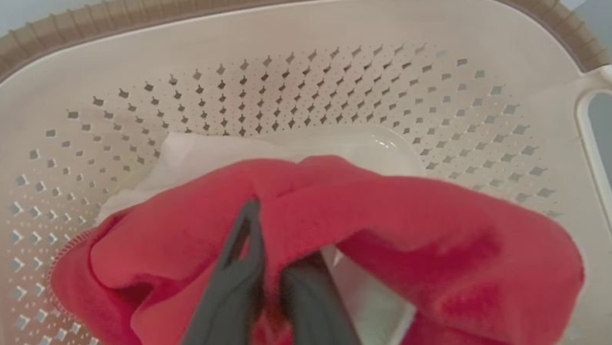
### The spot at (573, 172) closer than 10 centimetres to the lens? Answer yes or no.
No.

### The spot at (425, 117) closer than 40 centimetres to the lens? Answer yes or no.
Yes.

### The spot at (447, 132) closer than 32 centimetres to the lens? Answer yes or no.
Yes.

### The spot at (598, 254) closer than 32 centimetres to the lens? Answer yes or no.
Yes.

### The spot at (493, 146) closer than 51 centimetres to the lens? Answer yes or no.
Yes.

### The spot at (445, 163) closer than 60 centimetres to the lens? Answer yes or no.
Yes.

